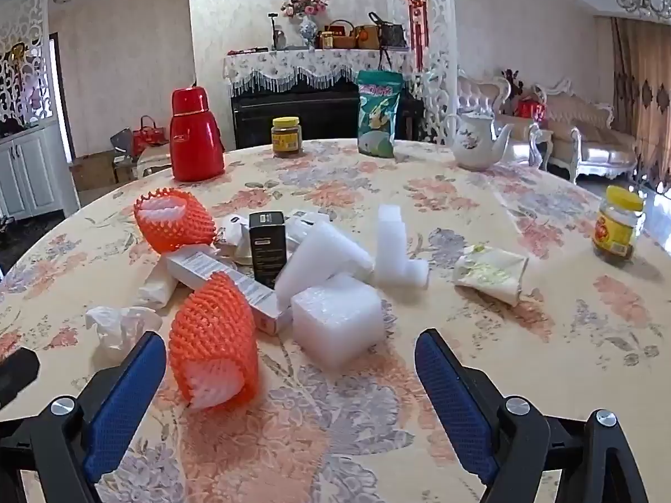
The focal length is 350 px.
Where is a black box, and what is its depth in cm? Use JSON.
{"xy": [267, 248], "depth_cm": 37.1}
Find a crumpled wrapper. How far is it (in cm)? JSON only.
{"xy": [490, 275], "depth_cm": 33.2}
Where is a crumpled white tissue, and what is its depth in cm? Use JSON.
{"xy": [118, 325], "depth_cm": 28.2}
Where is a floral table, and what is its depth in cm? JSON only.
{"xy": [344, 463], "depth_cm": 20.3}
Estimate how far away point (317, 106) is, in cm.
244.1
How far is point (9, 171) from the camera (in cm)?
247.6
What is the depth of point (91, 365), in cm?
29.2
